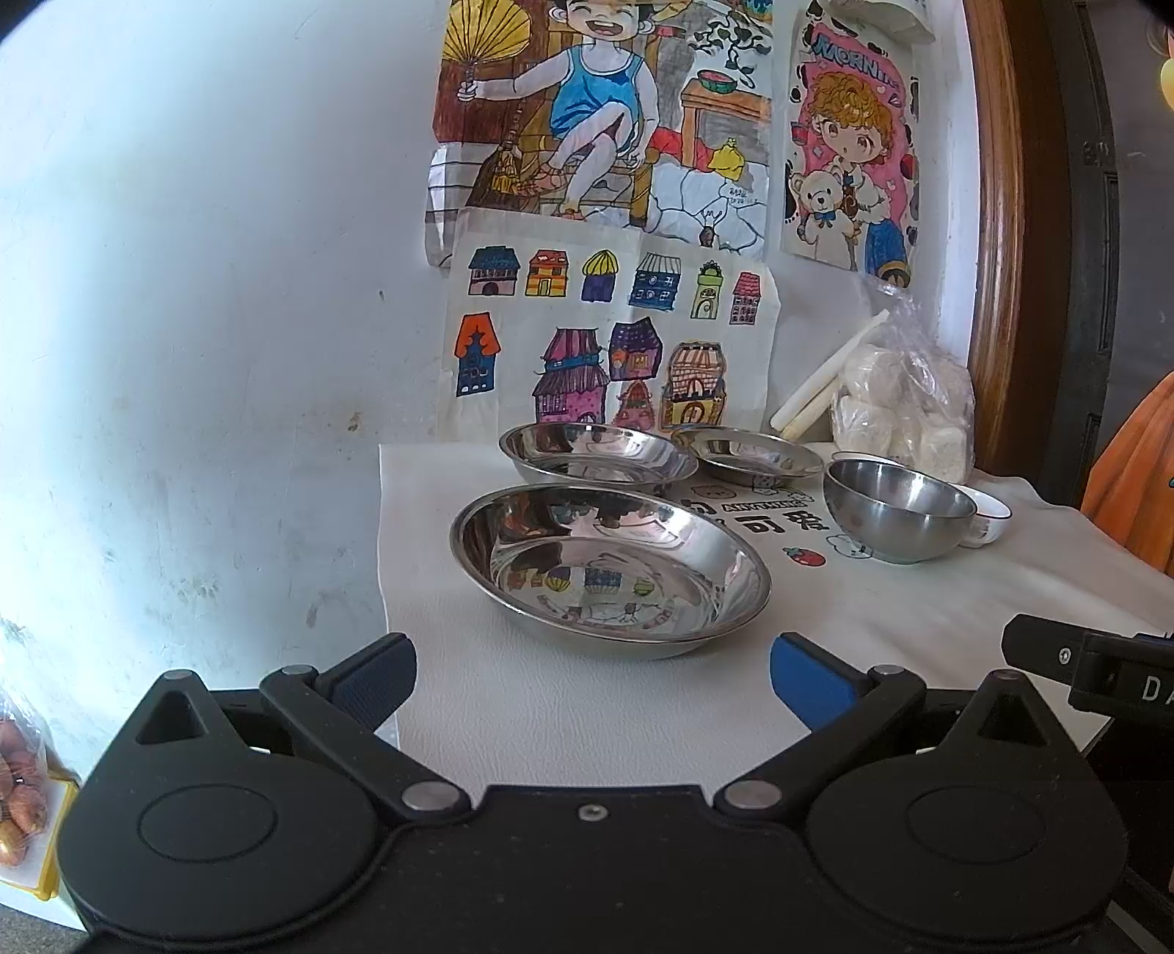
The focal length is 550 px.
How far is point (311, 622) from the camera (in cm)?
53.9
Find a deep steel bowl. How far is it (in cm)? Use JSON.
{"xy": [637, 461], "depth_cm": 47.2}
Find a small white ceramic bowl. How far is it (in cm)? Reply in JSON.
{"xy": [992, 518], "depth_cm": 36.6}
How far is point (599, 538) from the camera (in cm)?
31.9
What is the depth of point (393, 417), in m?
0.495
